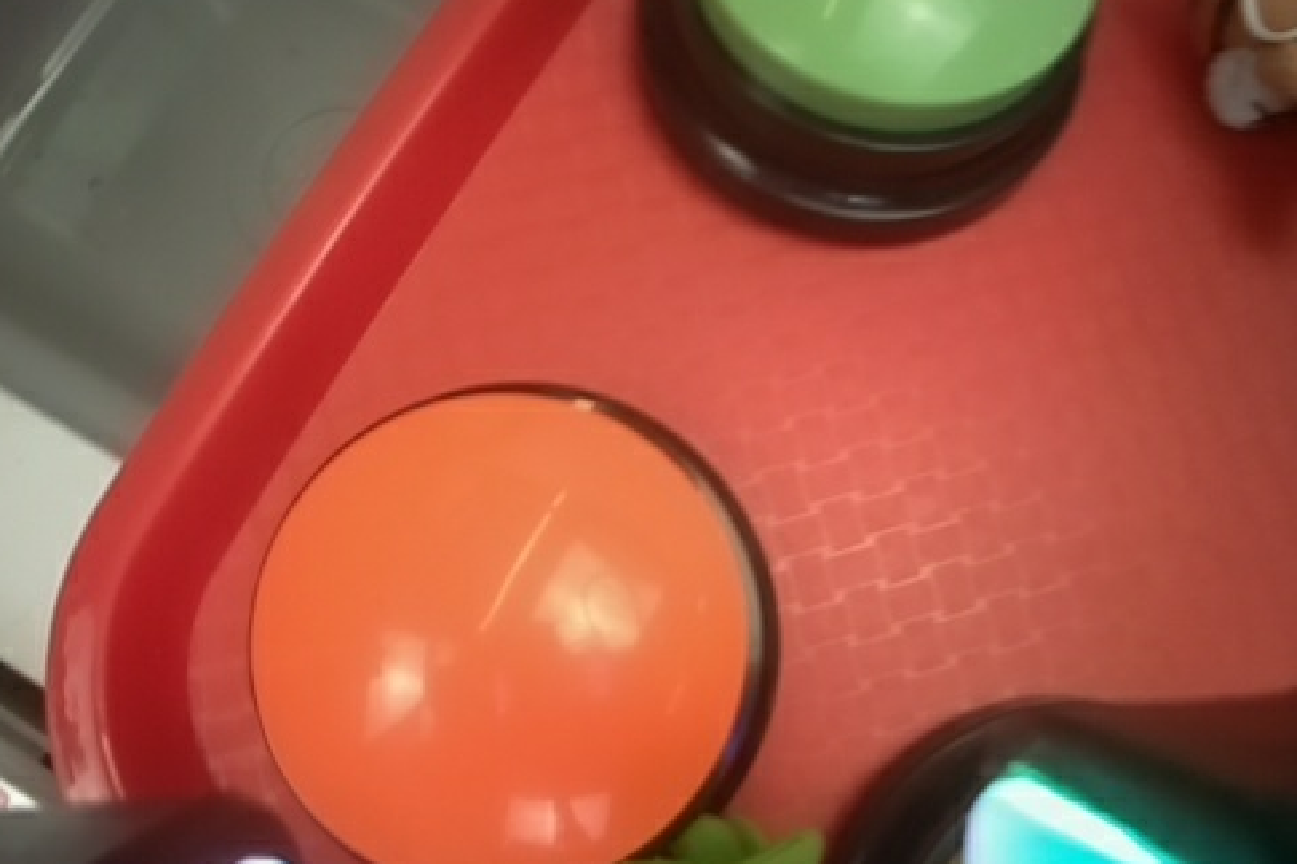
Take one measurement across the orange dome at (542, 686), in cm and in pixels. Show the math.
True span ≈ 7.1 cm
Opposite edges: (361, 437), (657, 844)
Span in pixels = √((657 − 361)² + (844 − 437)²) = 503 px
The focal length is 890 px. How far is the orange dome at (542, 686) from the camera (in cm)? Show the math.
Distance = focal length × true span ÷ span in pixels = 890 × 7.1 ÷ 503 = 12.6 cm
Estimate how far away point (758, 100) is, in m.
0.147
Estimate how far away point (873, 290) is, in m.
0.168
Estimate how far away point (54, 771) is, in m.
0.135
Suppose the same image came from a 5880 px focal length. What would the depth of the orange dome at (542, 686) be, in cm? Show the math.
Distance = focal length × true span ÷ span in pixels = 5880 × 7.1 ÷ 503 = 83.0 cm
